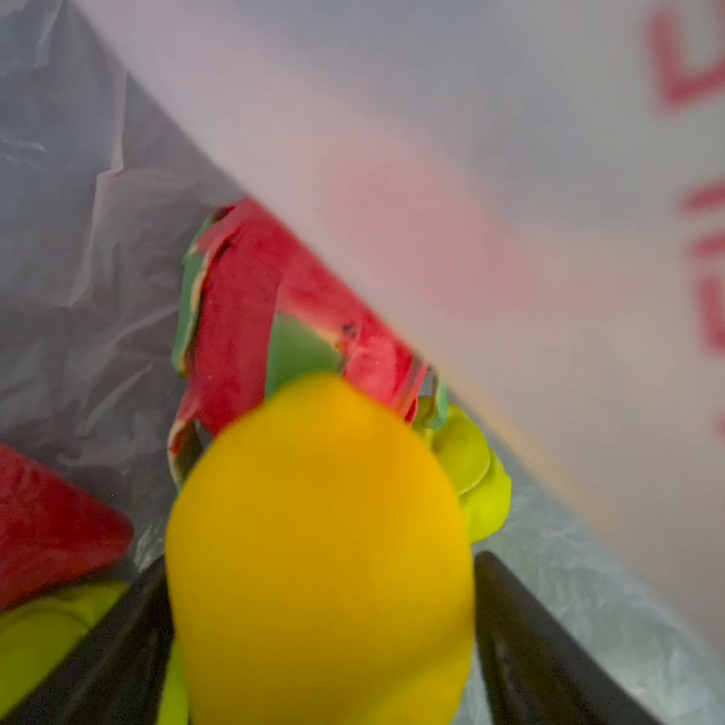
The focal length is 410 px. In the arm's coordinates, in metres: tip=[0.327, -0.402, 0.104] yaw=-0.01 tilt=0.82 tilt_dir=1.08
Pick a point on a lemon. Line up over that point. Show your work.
Lemon: at (315, 477)
Where the gripper would land: (322, 589)
Error right in the image ≈ -0.012 m
Error up in the image ≈ 0.024 m
Image right, in the arm's axes = (cos(yaw), sin(yaw)) = (cos(-0.01), sin(-0.01)) = (1.000, -0.010)
Image up, in the arm's axes = (-sin(yaw), cos(yaw)) = (0.010, 1.000)
Move = error right · image right + error up · image up = -0.012 · (1.000, -0.010) + 0.024 · (0.010, 1.000) = (-0.012, 0.024) m
Target = tip + move = (0.327, -0.402) + (-0.012, 0.024) = (0.315, -0.378) m
Distance to move = √((-0.012)² + 0.024²) = 0.027 m
Lined up before moving (within 0.02 m)? 0.027 ≥ 0.02, so no
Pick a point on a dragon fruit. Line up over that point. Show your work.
Dragon fruit: at (253, 302)
Where the gripper would land: (322, 589)
Error right in the image ≈ -0.014 m
Error up in the image ≈ 0.069 m
Image right, in the arm's axes = (cos(yaw), sin(yaw)) = (cos(-0.01), sin(-0.01)) = (1.000, -0.010)
Image up, in the arm's axes = (-sin(yaw), cos(yaw)) = (0.010, 1.000)
Move = error right · image right + error up · image up = -0.014 · (1.000, -0.010) + 0.069 · (0.010, 1.000) = (-0.013, 0.069) m
Target = tip + move = (0.327, -0.402) + (-0.013, 0.069) = (0.314, -0.333) m
Distance to move = √((-0.013)² + 0.069²) = 0.070 m
Lined up before moving (within 0.02 m)? 0.070 ≥ 0.02, so no
